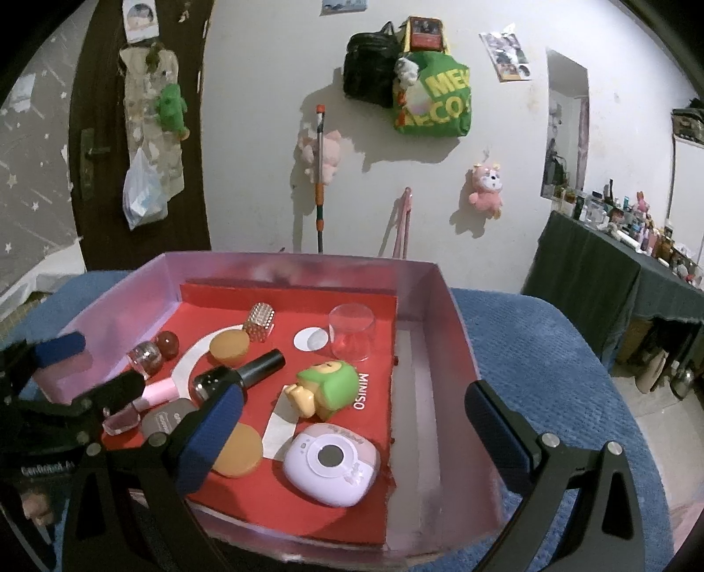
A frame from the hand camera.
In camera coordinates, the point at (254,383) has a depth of 19 cm.
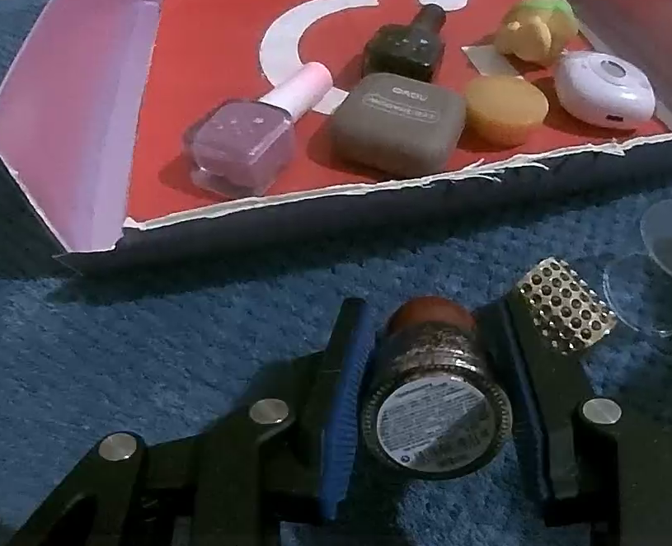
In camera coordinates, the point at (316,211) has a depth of 15 cm.
